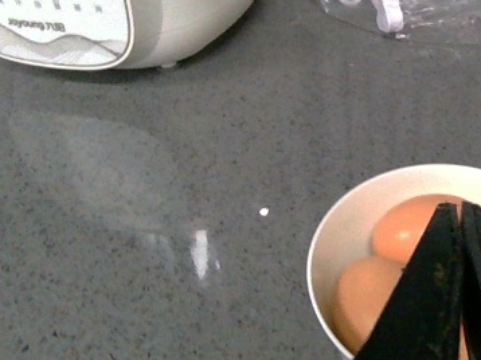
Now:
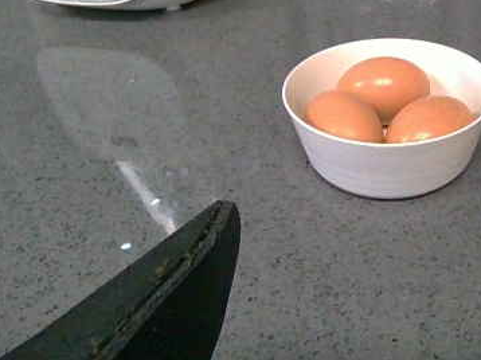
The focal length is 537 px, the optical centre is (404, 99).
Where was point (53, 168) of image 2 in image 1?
[1, 347]
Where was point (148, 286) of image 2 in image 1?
on the gripper
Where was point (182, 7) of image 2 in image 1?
[178, 64]
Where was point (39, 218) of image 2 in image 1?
out of view
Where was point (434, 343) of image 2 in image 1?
out of view
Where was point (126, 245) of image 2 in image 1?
out of view
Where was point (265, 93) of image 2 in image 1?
[278, 210]
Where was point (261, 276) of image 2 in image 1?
out of view
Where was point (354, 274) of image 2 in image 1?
out of view
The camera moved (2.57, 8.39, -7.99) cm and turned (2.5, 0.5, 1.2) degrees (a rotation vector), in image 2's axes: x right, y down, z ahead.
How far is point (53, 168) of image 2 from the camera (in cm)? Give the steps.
Match in image 1: (1, 347)
Lens distortion: too large to triangulate
Estimated depth ≈ 30.9 cm
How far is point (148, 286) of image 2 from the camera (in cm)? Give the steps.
Match in image 1: it moves with the camera, so can't triangulate
Estimated depth ≈ 7.5 cm
